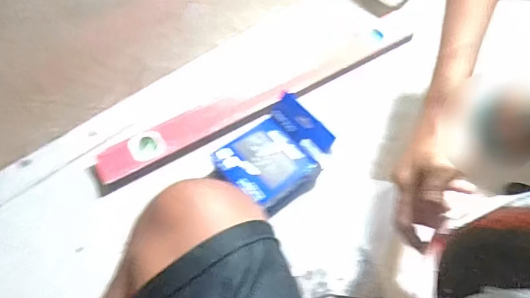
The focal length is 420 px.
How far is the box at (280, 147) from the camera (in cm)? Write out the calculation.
Edges: (209, 176), (299, 102)
Physical span: about 16.8 cm
Span in the image = sqrt((299 - 209)^2 + (176 - 102)^2) = 117 px
Depth = focal length * physical span / span in the image = 420 * 16.8 / 117 = 60.3 cm
